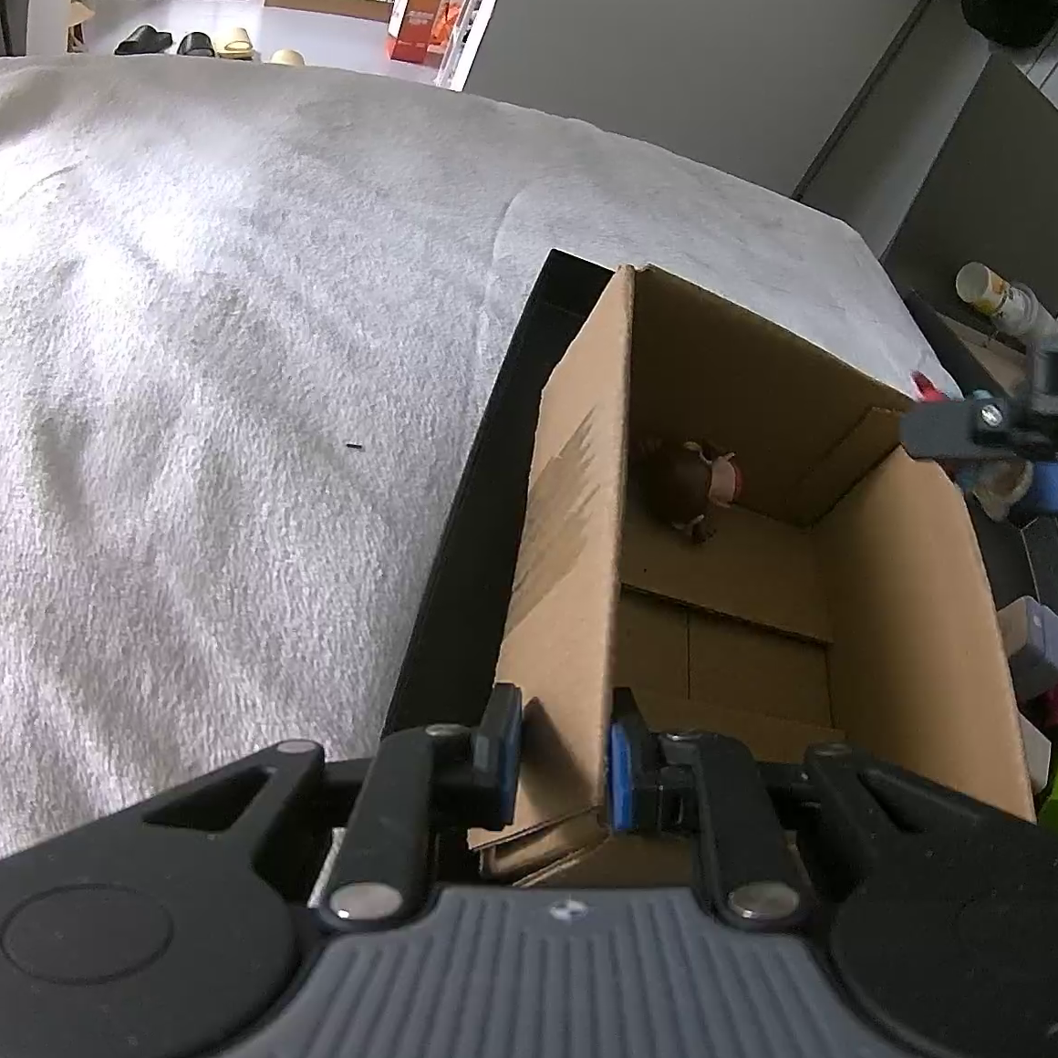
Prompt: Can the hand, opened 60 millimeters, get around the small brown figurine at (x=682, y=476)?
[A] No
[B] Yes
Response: B

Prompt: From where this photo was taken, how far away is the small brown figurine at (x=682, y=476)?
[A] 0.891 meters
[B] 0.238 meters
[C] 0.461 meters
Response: B

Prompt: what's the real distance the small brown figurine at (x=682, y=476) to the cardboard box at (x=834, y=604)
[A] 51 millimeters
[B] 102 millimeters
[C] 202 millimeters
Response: B

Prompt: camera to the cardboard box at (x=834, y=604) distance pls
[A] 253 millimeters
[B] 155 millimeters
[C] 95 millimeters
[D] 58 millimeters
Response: A

